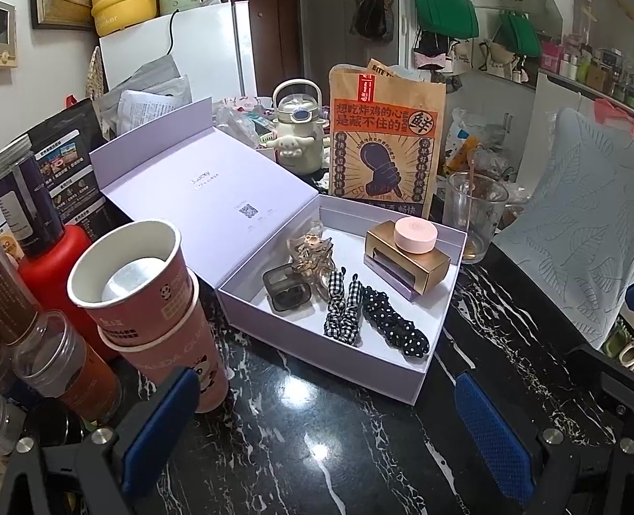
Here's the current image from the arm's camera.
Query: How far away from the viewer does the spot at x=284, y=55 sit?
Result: About 331.5 centimeters
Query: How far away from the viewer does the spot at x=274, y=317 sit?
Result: About 28.8 centimeters
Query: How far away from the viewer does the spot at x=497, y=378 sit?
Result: About 27.3 centimeters
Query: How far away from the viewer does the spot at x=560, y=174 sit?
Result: About 67.0 centimeters
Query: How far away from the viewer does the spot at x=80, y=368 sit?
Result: About 22.0 centimeters
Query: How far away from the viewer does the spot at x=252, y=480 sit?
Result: About 21.6 centimeters
